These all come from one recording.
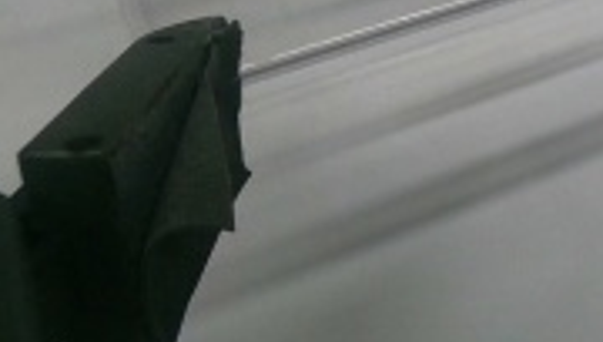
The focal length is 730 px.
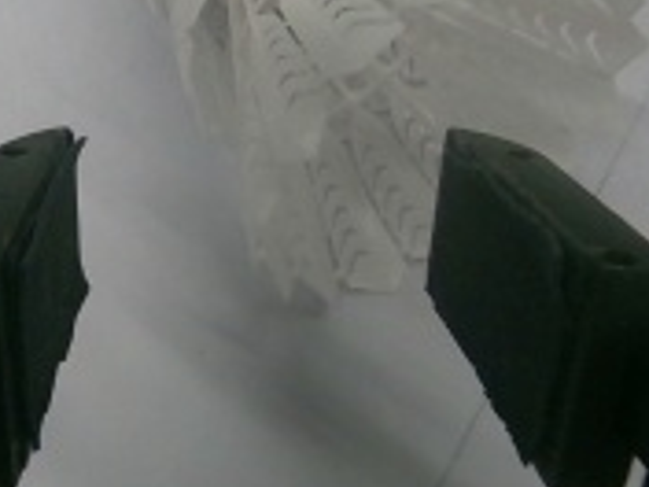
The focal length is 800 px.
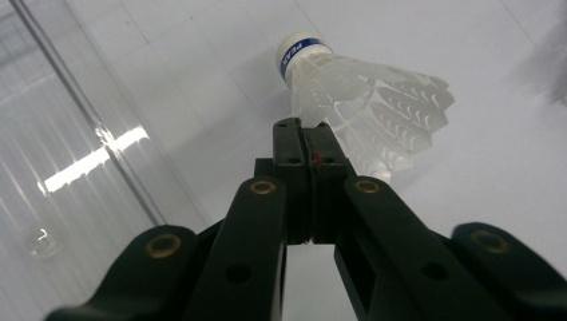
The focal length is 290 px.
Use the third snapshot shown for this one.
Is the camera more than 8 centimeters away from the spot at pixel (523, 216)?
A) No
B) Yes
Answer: B
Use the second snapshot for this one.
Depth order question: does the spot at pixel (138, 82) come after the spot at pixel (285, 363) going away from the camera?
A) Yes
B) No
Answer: A
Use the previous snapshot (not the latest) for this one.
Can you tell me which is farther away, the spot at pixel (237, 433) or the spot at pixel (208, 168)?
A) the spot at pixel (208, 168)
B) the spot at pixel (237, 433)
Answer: A
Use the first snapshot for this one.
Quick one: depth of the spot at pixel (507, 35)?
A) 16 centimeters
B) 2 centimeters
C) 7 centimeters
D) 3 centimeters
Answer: A
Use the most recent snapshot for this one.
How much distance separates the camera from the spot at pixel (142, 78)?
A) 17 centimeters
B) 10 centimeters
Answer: A
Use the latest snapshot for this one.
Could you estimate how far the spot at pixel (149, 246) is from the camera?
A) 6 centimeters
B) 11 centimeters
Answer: A
